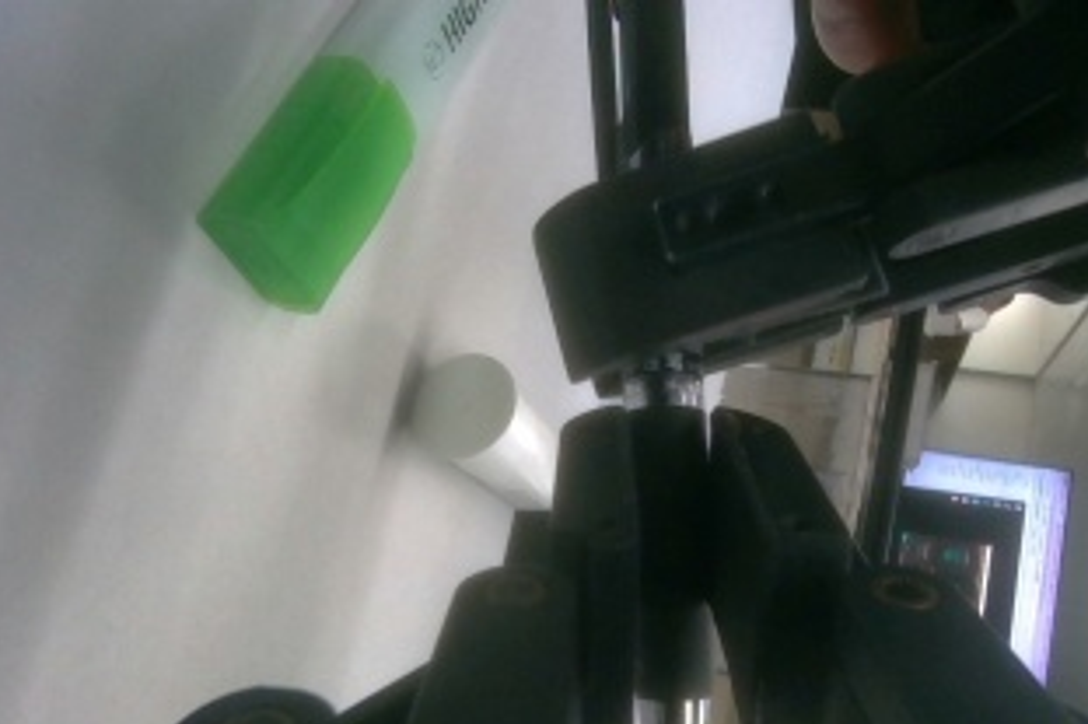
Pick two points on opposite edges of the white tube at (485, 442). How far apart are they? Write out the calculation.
True size ≈ 2.2 cm
Opposite edges: (467, 471), (516, 395)
Size in the image = √((516 − 467)² + (471 − 395)²) = 90 px
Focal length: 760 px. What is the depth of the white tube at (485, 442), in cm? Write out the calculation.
Distance = focal length × true size / size in the image = 760 × 2.2 / 90 = 18.6 cm
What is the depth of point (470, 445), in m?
0.177
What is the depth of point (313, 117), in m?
0.128
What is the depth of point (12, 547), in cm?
10.2
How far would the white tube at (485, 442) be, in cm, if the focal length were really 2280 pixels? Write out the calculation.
Distance = focal length × true size / size in the image = 2280 × 2.2 / 90 = 55.7 cm
